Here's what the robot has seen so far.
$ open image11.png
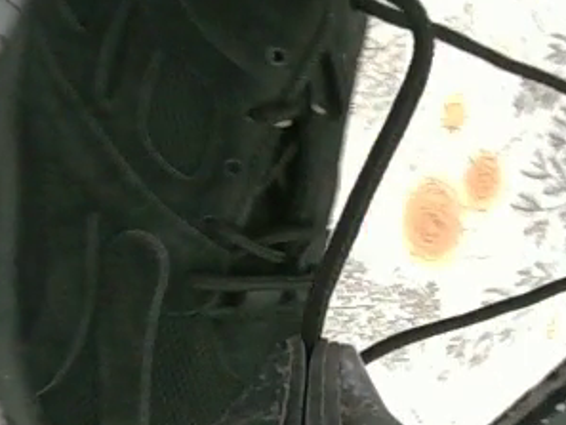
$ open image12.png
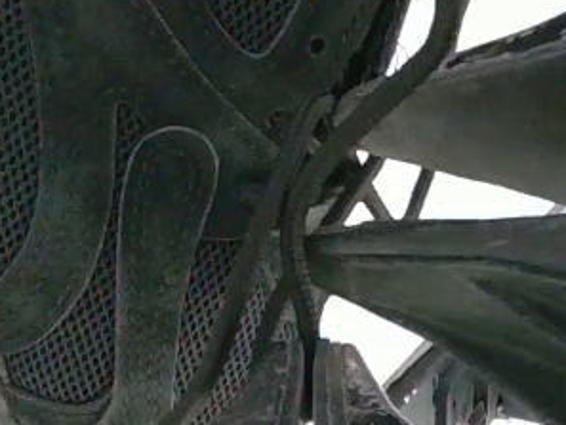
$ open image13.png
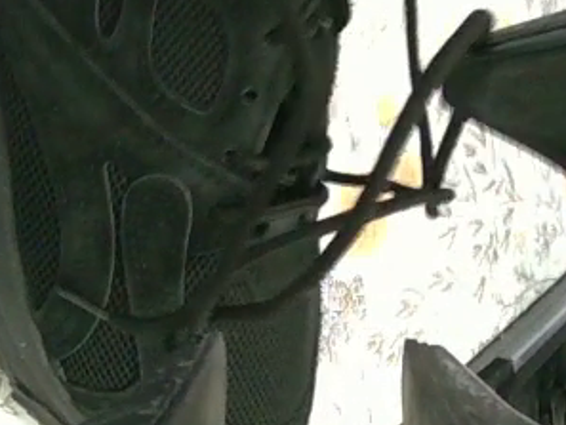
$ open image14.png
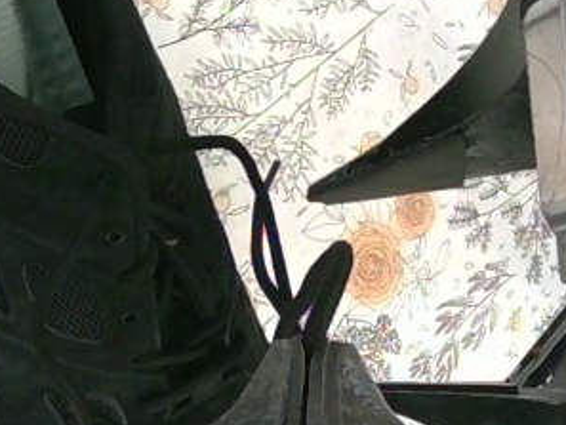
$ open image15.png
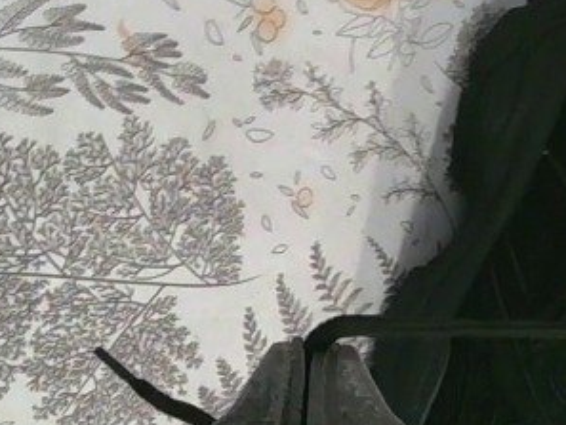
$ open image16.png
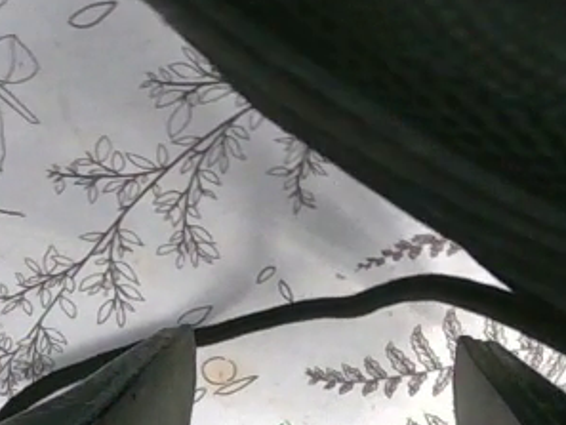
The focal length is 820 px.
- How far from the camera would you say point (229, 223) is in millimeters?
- 160 mm
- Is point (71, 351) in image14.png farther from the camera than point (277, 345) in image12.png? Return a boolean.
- True
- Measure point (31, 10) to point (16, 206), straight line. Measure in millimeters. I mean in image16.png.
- 38 mm
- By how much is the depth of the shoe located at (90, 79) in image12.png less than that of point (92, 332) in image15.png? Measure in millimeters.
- 112 mm
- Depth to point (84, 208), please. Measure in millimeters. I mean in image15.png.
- 256 mm
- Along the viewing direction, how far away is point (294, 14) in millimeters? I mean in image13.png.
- 189 mm
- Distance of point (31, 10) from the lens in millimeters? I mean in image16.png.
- 146 mm
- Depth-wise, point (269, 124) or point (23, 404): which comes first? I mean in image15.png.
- Point (23, 404)
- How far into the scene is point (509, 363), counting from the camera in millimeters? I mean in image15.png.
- 309 mm
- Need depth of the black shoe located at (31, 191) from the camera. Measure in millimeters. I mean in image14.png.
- 216 mm
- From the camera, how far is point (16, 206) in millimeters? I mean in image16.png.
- 162 mm
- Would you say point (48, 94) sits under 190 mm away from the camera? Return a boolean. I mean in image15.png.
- False
